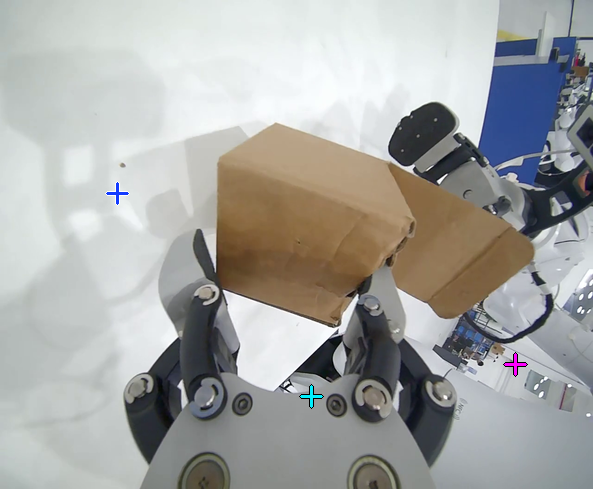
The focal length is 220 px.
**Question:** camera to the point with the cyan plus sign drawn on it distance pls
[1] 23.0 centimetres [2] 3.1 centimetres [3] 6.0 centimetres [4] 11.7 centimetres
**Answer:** [3]

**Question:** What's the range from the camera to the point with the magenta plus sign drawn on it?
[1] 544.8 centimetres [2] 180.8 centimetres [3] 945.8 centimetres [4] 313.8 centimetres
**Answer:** [1]

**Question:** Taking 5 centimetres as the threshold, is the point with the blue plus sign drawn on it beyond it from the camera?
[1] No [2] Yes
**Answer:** [2]

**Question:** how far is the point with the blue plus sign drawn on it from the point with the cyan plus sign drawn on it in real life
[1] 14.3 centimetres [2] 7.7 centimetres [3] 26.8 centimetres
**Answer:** [1]

